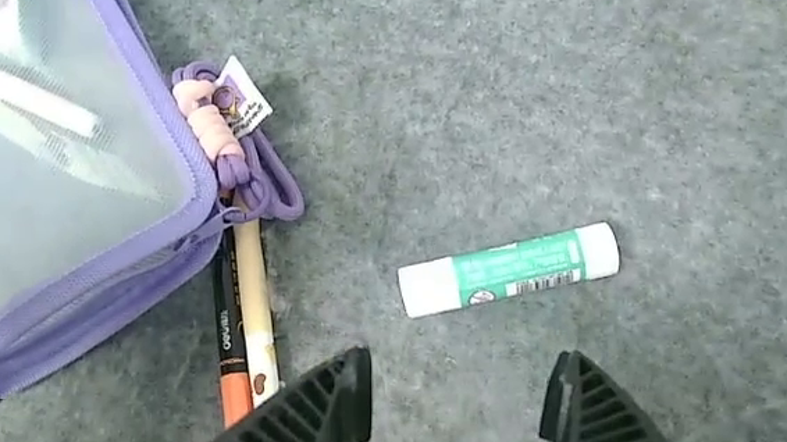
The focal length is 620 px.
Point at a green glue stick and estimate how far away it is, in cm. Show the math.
Location: (509, 270)
Opposite edges: (400, 295), (617, 246)
Span in pixels = √((617 - 400)² + (295 - 246)²) = 222 px
Actual span ≈ 8.4 cm
Depth = focal length · actual span / span in pixels = 620 · 8.4 / 222 = 23.5 cm
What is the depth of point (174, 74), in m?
0.282
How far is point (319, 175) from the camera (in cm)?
27.6
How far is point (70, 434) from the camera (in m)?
0.252
